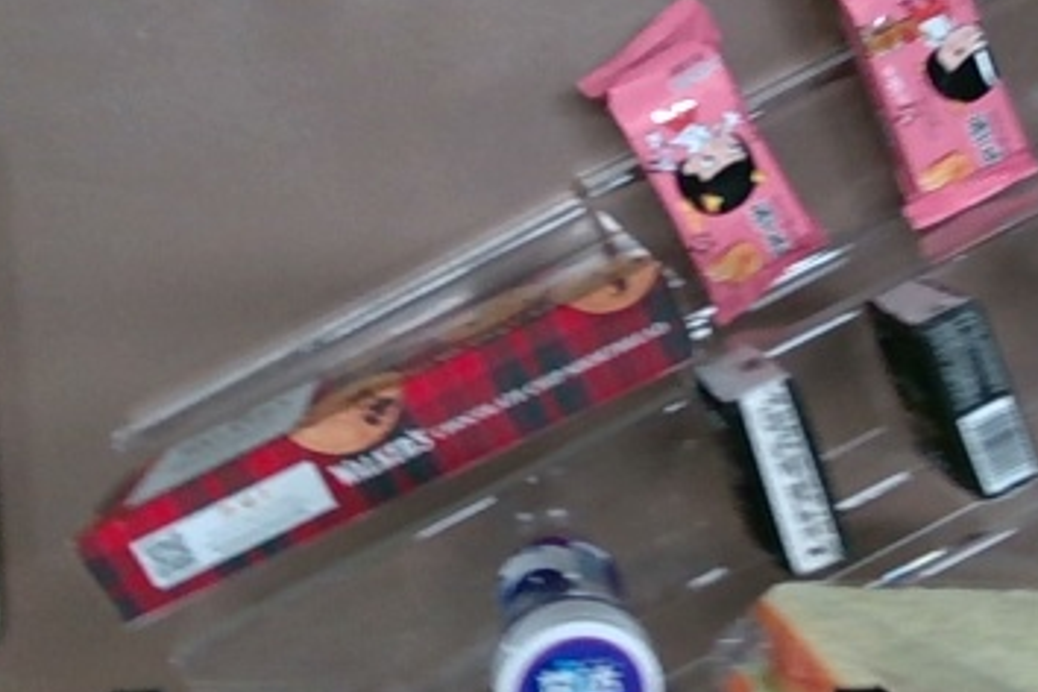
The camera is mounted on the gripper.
[request] Measured from the camera's view, what's the offset of the blue-lidded jar at <579, 684> from the sandwich at <1010, 678> in left/right, up/down and forward/back?
[reply] Left: 13.5 cm, down: 0.8 cm, forward: 2.1 cm.
[request] Is the red biscuit box at <280, 473> less than 2.6 cm in width?
[reply] No.
[request] The blue-lidded jar stays where it is. Does the red biscuit box at <280, 473> need to be moved left or right to reach it?
[reply] Right.
[request] To reach the sandwich, which vertical direction in the picture must the red biscuit box at <280, 473> travel?
[reply] Down.
